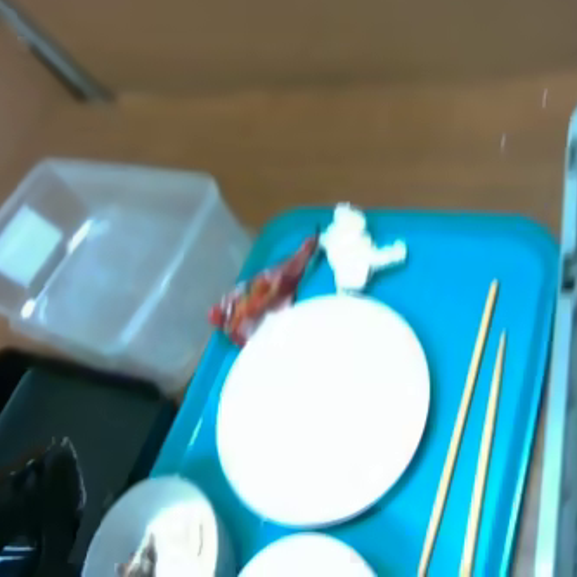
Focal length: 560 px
[request] To slide the teal tray @ <472, 248> toward the centre of the photo, which side of it should I push, left or right?
[reply] Right
[request] Which side of the wooden chopstick @ <491, 300> would you tap to send it away from the middle of the picture, right or left?
[reply] Left
[request] Would a gripper entering from the right border of the photo reach the teal tray @ <472, 248> sooner than one entering from the left border?
[reply] Yes
